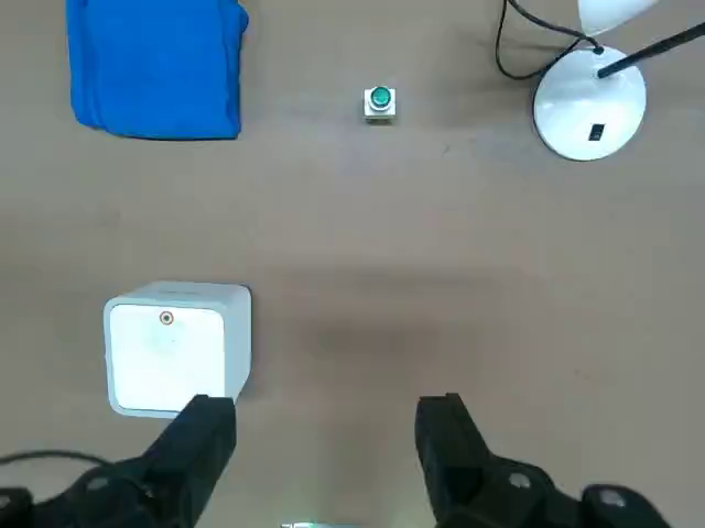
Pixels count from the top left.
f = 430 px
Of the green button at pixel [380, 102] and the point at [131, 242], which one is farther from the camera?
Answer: The point at [131, 242]
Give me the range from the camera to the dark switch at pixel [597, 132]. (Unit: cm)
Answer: 54.0 cm
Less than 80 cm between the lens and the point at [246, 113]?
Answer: Yes
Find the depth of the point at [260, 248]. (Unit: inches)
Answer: 23.3 in
